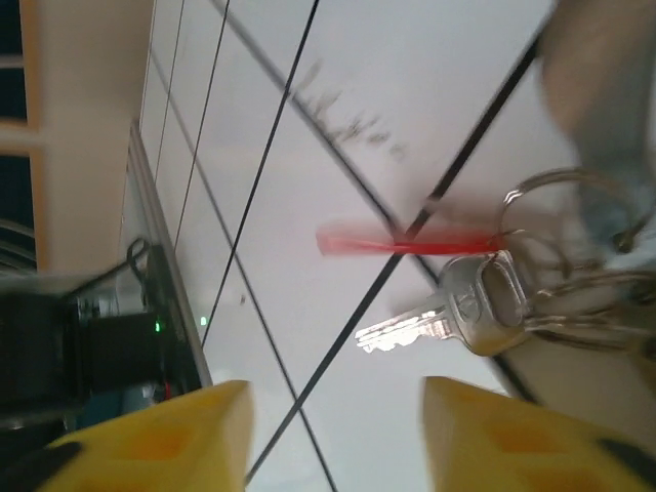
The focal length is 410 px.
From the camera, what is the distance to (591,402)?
0.081 meters

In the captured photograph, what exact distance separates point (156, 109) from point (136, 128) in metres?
0.122

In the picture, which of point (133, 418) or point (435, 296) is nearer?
point (133, 418)

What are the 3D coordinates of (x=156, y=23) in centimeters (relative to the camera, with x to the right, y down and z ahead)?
(-16.8, -22.2, 39.2)

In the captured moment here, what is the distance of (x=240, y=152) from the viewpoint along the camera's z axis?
0.227 metres

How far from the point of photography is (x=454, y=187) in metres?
0.107

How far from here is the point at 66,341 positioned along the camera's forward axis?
28.8 centimetres

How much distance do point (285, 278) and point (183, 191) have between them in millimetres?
179

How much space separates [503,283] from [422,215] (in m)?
0.031

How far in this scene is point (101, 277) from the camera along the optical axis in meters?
0.349

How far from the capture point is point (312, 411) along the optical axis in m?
0.171

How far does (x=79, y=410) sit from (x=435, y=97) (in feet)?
1.016

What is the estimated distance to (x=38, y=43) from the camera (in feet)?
1.382

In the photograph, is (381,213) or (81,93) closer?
(381,213)

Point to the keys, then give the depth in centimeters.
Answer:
(450, 313), 10.9 centimeters

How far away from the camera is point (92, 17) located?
420mm

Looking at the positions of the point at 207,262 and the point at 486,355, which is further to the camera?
the point at 207,262

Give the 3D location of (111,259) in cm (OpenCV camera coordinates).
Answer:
(-35.2, 1.6, 65.4)
